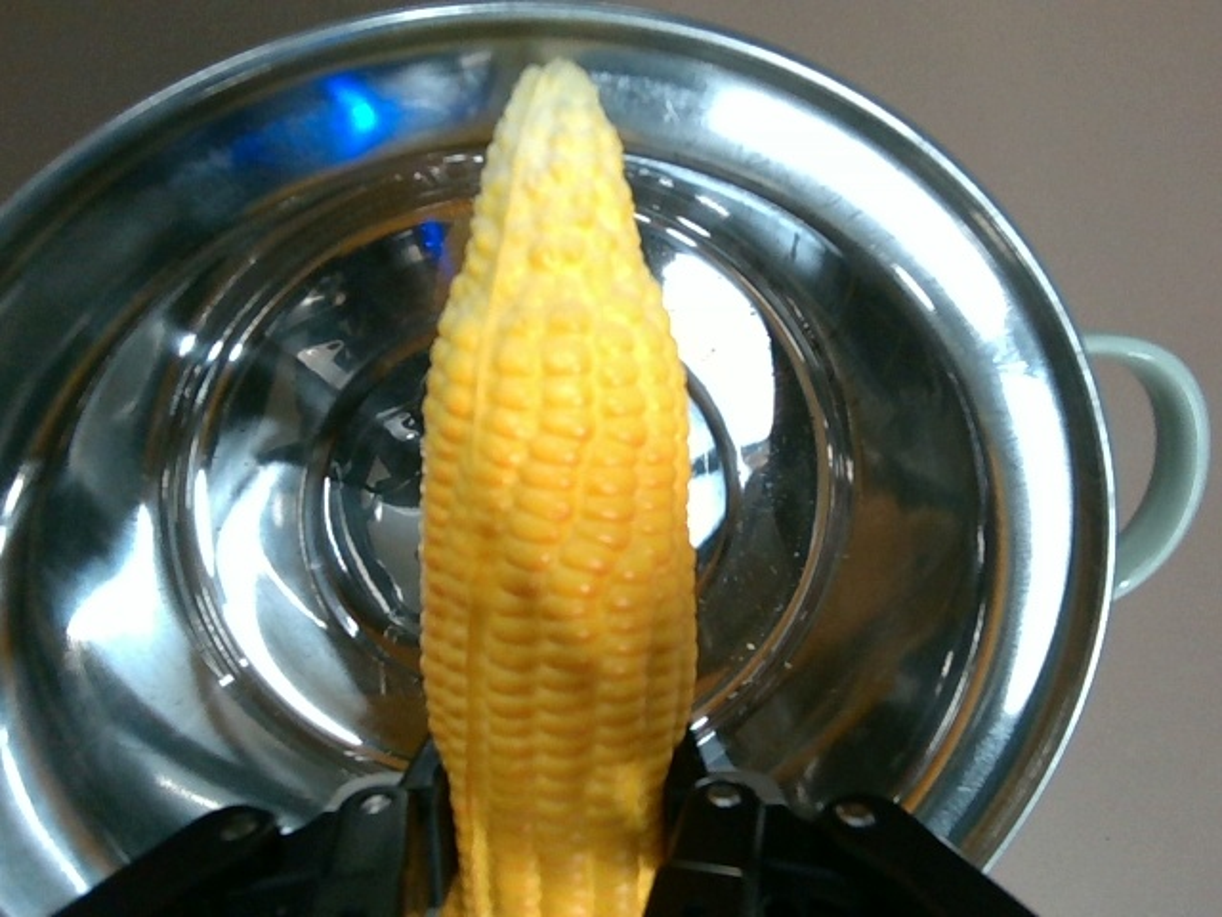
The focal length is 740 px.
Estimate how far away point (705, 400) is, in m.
0.208
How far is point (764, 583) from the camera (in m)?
0.217
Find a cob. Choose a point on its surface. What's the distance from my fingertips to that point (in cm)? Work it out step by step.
Where the fingertips would meet: pixel (567, 730), depth: about 16.4 cm
Cob: pixel (564, 533), depth: about 10.6 cm
Ahead = object depth - fingertip depth = 10.6 - 16.4 = -5.8 cm
Right of the fingertips: about 0.3 cm
Down from the fingertips: about -4.9 cm
Straight-line distance = sqrt(ahead^2 + right^2 + down^2) = sqrt((-5.8)^2 + 0.3^2 + (-4.9)^2) = 7.6 cm
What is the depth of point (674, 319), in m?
0.199
